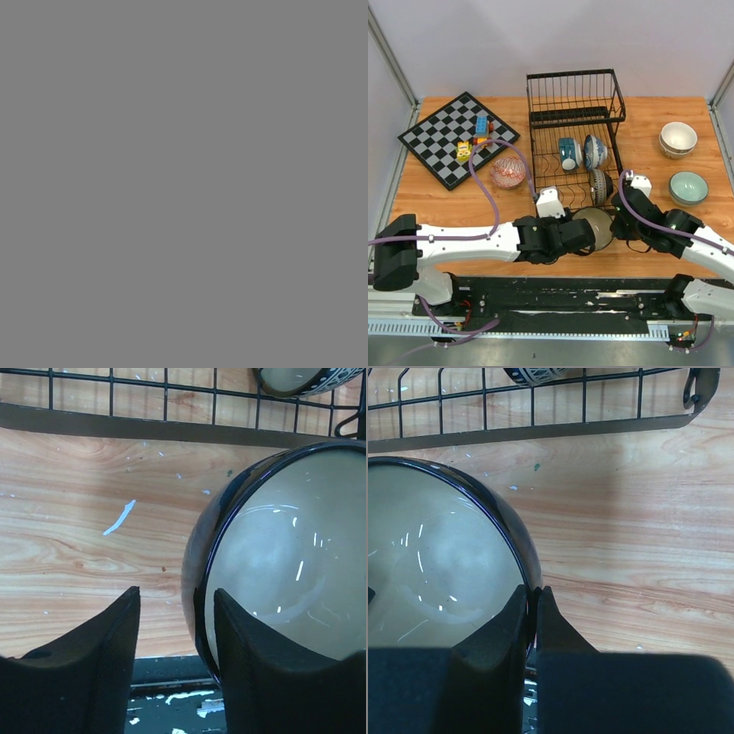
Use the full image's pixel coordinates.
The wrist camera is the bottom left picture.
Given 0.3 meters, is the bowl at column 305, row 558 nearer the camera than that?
Yes
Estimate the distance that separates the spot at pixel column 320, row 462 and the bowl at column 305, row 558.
Roughly 0.060 meters
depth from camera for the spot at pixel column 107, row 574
Roughly 0.244 meters
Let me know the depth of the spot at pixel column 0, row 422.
Roughly 0.180 meters
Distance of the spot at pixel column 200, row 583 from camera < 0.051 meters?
No
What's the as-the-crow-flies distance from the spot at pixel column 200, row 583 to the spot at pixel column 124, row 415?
Roughly 0.160 meters
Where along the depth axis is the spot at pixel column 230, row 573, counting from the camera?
Roughly 0.175 meters
